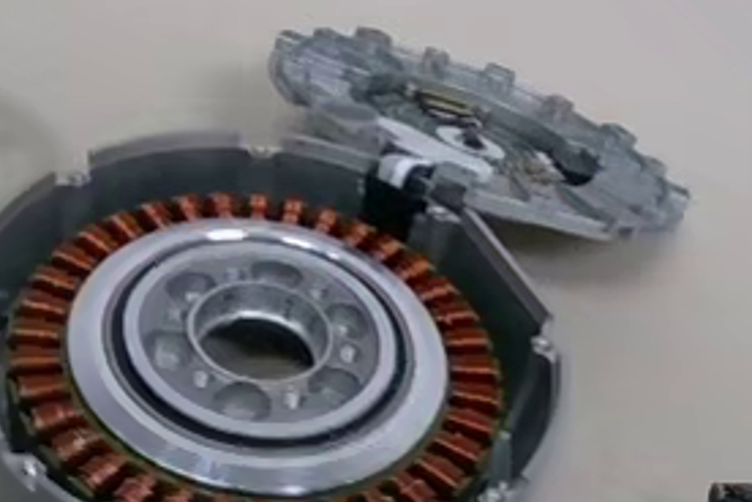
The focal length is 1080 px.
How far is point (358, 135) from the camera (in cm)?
18.6
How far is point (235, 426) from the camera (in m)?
0.152
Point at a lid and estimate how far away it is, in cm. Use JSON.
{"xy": [529, 159], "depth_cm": 19.2}
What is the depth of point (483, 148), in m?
0.192
